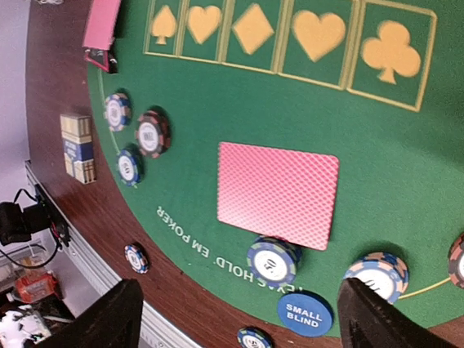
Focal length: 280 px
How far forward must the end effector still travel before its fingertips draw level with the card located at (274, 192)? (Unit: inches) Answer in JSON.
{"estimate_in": 3.8}
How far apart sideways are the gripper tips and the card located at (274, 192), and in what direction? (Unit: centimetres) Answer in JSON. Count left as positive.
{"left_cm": -2.4}
